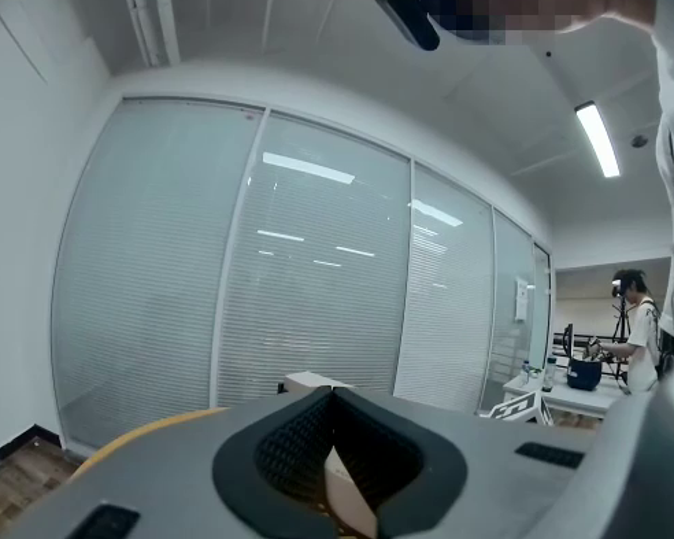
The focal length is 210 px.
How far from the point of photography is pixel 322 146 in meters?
1.282

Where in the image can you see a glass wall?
(306, 277)

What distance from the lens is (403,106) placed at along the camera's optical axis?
1627 mm

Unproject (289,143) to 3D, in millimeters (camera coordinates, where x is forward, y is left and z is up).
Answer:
(1203, 294, 805)

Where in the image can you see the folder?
[347,483]

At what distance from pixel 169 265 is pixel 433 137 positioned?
230.0 centimetres

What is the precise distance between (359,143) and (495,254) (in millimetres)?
1713

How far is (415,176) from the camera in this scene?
61.07 inches

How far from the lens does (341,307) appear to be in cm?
119.9

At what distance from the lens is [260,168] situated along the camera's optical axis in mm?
1123

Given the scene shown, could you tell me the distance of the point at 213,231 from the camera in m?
0.998

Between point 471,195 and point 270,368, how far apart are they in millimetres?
2282

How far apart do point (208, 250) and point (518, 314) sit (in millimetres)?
3088

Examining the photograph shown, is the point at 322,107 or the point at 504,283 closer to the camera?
the point at 322,107

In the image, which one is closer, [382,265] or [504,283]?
[382,265]

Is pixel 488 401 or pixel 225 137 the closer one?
pixel 225 137

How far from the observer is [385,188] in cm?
141.8

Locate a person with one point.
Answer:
[637, 327]

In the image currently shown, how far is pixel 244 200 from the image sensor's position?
107.0 cm

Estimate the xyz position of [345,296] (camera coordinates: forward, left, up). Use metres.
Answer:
(1.217, -0.053, -0.163)
